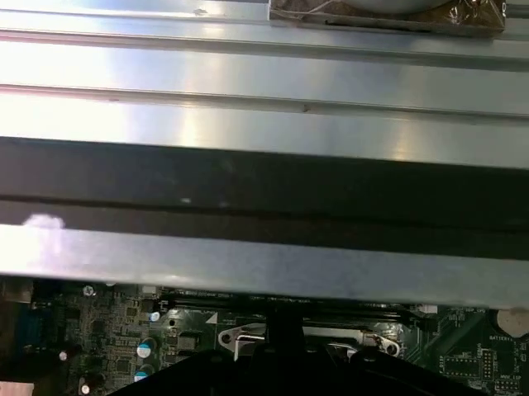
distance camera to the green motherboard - 188 millimeters
